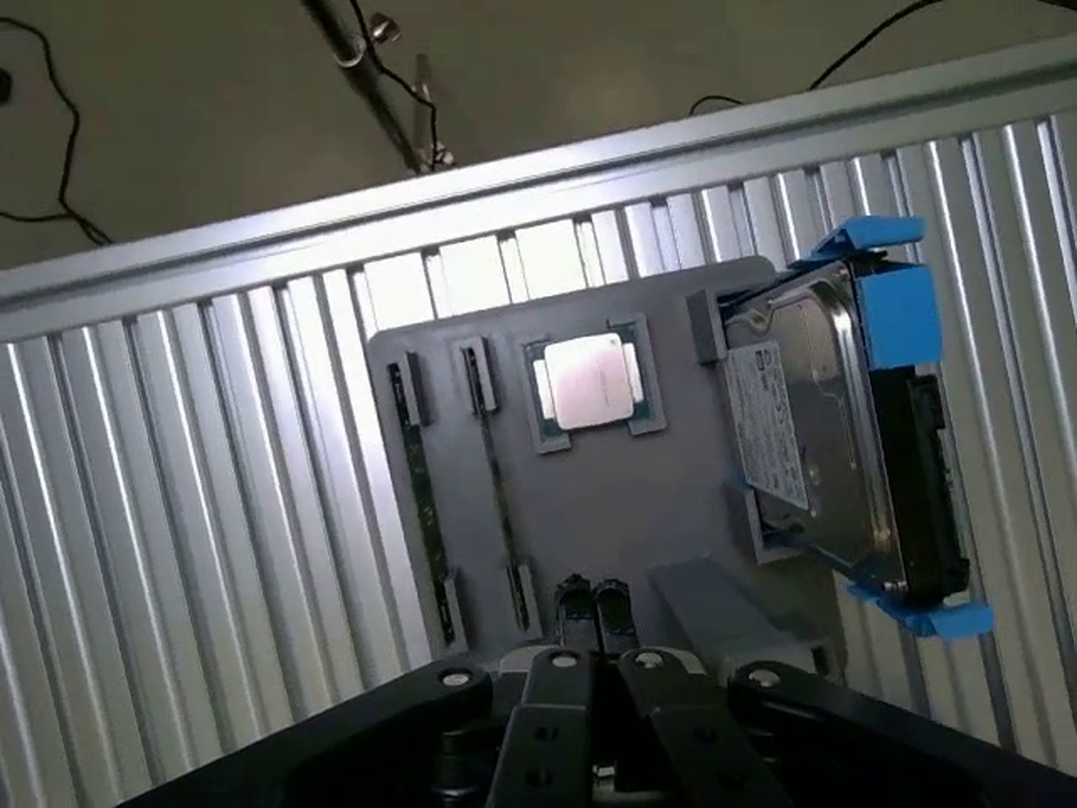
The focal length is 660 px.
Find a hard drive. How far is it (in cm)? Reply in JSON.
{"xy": [832, 430], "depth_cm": 19.9}
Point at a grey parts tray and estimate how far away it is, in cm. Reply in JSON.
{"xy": [517, 500], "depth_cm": 32.8}
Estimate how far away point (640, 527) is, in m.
0.327
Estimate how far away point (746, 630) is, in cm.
21.8
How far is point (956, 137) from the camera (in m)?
0.335
